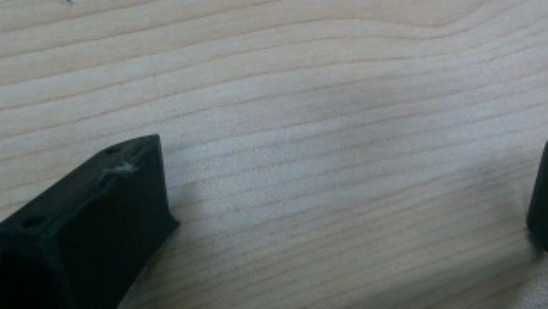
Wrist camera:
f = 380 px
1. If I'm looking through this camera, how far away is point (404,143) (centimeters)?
10.4
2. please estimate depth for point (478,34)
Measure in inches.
4.6
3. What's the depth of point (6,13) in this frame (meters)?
0.134
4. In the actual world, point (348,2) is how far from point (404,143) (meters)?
0.054
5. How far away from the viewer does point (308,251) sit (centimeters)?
9.6
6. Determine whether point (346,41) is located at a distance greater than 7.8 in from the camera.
no
